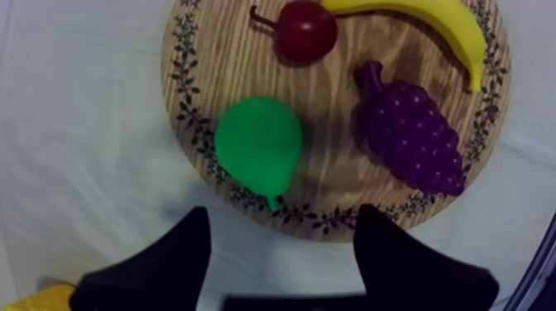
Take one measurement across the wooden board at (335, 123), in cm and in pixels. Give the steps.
Physical span: about 17.9 cm
Opposite edges: (335, 45), (335, 241)
Span in pixels = 241 - 45 = 196 px
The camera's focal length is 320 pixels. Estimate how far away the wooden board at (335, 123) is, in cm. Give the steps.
Depth = focal length * physical span / span in pixels = 320 * 17.9 / 196 = 29.2 cm
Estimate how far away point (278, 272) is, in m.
0.322
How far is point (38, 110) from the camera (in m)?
0.296
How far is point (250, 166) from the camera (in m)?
0.236
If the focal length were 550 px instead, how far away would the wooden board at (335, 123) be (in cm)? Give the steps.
Depth = focal length * physical span / span in pixels = 550 * 17.9 / 196 = 50.2 cm
